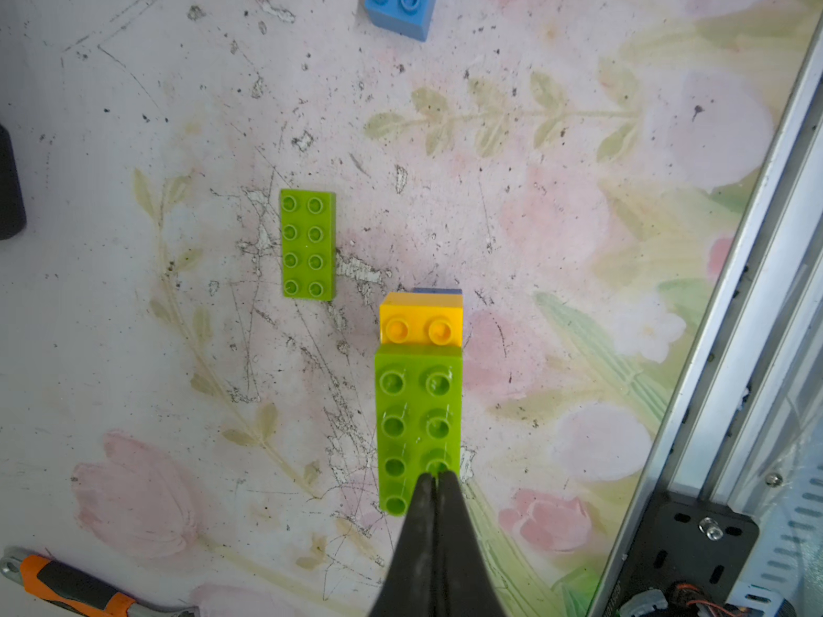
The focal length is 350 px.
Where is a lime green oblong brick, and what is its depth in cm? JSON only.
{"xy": [416, 424], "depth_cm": 12.5}
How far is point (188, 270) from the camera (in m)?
0.24
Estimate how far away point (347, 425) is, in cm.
25.7
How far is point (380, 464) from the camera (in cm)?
12.7
